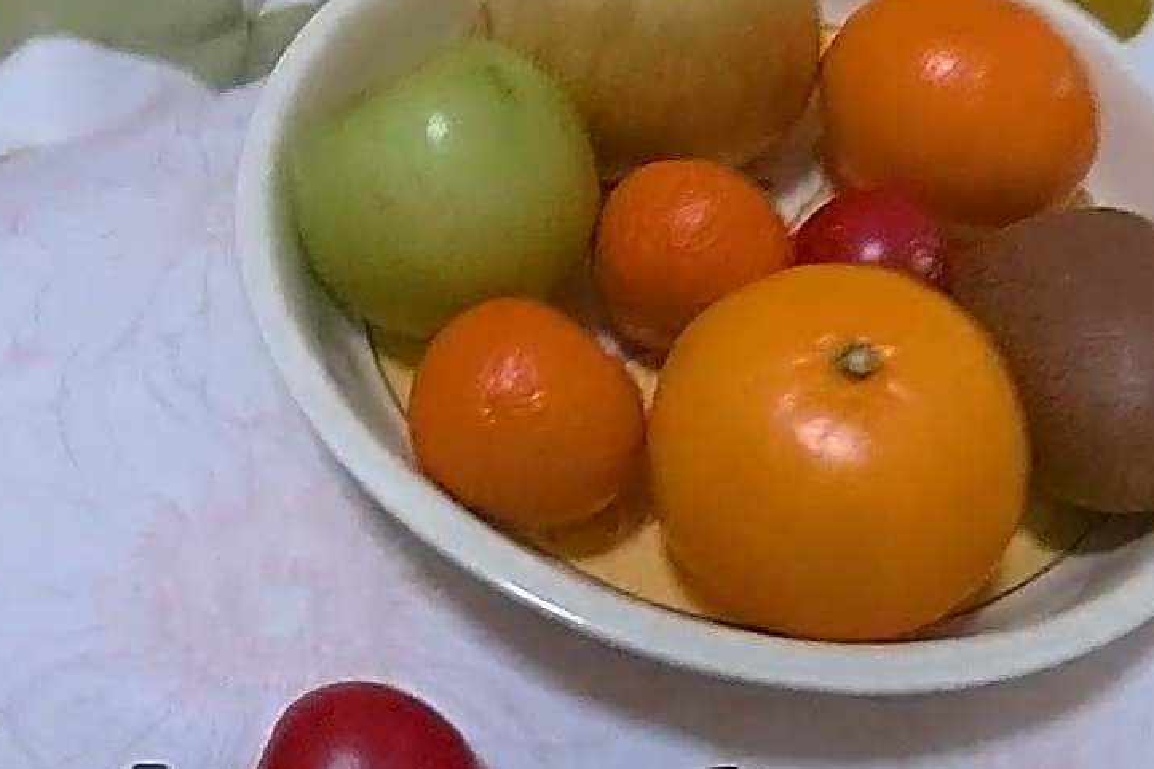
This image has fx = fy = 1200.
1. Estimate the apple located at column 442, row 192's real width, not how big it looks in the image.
5.1 cm
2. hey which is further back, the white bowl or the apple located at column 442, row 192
the white bowl
